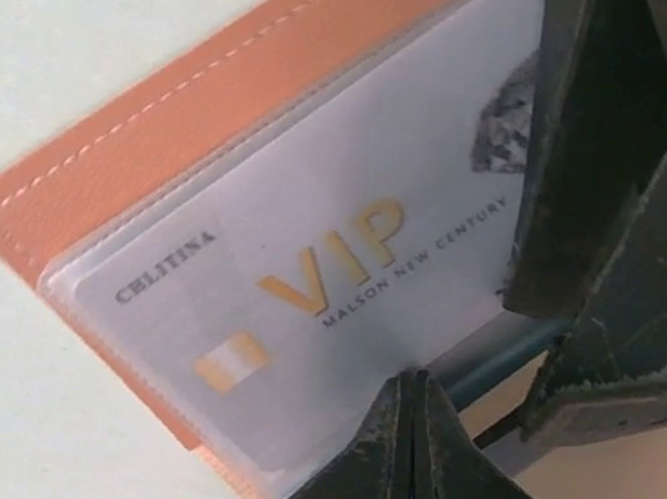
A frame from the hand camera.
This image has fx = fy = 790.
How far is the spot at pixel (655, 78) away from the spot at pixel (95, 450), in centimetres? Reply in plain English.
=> Straight-line distance, the spot at pixel (655, 78) to the spot at pixel (95, 450): 11.6 centimetres.
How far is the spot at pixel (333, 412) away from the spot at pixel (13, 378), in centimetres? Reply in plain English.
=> Straight-line distance, the spot at pixel (333, 412) to the spot at pixel (13, 378): 5.7 centimetres.
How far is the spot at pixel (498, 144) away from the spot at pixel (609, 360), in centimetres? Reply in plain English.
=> Straight-line distance, the spot at pixel (498, 144) to the spot at pixel (609, 360): 5.4 centimetres.
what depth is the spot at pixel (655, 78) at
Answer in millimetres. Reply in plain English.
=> In camera coordinates, the spot at pixel (655, 78) has a depth of 96 millimetres.
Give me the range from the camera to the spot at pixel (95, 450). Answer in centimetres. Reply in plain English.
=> The spot at pixel (95, 450) sits 14.9 centimetres from the camera.
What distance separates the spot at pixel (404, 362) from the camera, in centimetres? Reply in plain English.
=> The spot at pixel (404, 362) appears at a camera distance of 14.9 centimetres.
